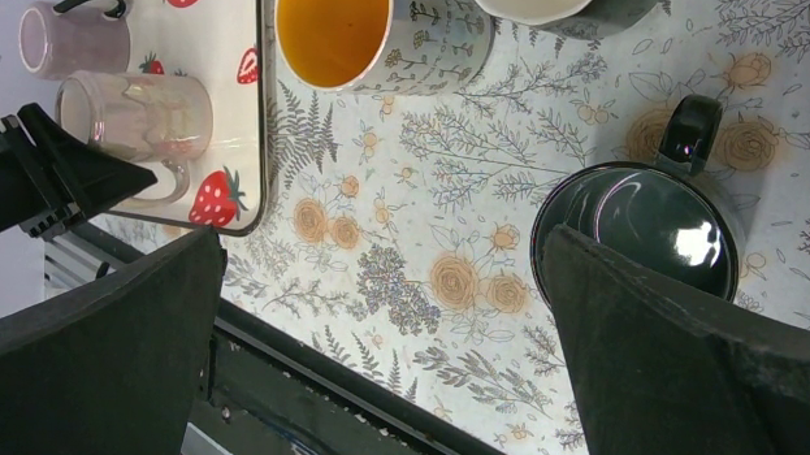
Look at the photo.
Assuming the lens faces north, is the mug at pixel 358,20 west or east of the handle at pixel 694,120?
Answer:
west
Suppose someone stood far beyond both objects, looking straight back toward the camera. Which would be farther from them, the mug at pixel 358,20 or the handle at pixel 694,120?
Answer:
the handle
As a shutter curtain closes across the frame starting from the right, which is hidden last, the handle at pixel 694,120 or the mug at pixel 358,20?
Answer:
the mug
